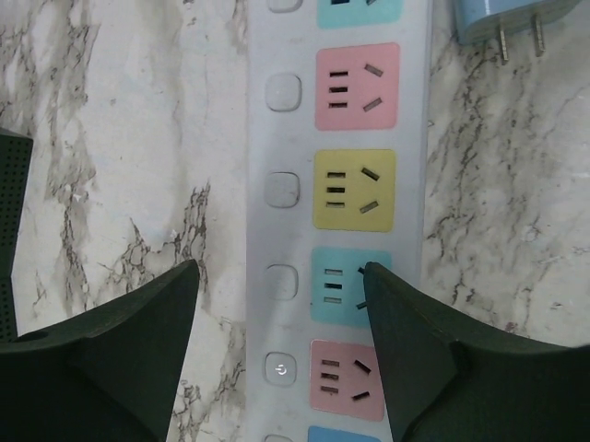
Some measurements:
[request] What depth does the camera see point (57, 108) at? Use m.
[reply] 0.230
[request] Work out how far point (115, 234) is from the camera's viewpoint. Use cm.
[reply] 22.6
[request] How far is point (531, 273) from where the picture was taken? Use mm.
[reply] 163
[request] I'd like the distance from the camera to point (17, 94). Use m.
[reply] 0.239
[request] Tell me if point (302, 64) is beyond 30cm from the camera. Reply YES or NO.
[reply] NO.
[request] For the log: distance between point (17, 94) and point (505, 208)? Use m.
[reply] 0.303
